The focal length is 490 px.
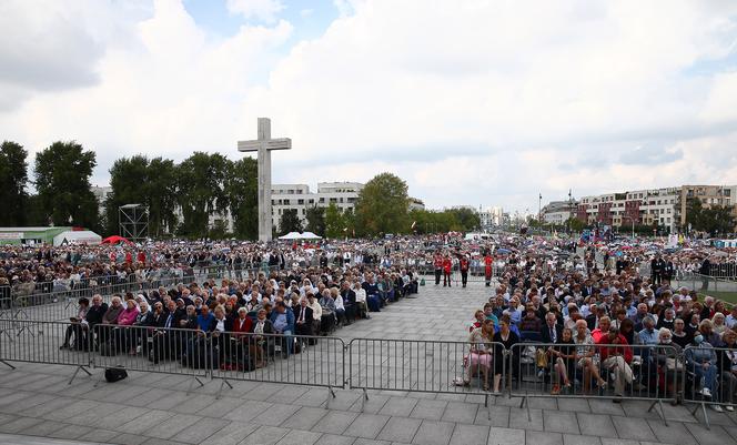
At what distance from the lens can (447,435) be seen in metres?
6.31

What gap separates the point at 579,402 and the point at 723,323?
3.44m

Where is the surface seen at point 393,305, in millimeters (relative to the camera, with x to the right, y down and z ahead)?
(946, 3155, 18391)

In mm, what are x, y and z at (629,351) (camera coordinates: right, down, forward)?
(4075, 2007, 7566)

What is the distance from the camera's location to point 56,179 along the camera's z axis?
68.7 m

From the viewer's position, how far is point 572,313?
31.8ft

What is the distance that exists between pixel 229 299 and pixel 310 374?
11.5 feet

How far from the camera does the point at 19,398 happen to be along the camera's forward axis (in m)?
7.84

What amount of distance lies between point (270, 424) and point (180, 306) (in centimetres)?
475

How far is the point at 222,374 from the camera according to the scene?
8969mm

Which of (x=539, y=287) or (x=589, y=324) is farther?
(x=539, y=287)

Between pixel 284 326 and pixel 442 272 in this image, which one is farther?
pixel 442 272

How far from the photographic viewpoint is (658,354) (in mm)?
7188

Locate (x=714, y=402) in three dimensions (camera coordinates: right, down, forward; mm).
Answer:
(4826, 2510, 6773)

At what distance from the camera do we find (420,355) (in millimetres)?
10633

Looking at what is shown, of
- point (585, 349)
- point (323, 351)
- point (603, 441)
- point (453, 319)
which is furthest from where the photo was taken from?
point (453, 319)

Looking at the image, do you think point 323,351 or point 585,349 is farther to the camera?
point 323,351

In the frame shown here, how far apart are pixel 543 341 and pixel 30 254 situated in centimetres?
3812

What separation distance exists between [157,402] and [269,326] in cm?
271

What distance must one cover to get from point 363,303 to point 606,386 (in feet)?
29.0

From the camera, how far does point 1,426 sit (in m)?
6.72

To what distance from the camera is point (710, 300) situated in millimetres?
10445

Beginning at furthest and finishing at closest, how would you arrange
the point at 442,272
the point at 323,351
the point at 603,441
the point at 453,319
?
1. the point at 442,272
2. the point at 453,319
3. the point at 323,351
4. the point at 603,441
